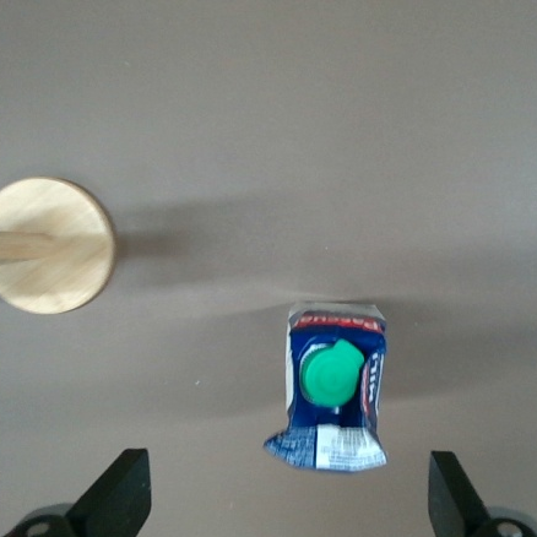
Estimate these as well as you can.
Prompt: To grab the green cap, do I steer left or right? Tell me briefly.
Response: Right, I think.

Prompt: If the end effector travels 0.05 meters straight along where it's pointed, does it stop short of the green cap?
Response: yes

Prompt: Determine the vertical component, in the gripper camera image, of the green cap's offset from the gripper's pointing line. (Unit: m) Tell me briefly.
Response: Around 0.018 meters up, I think.

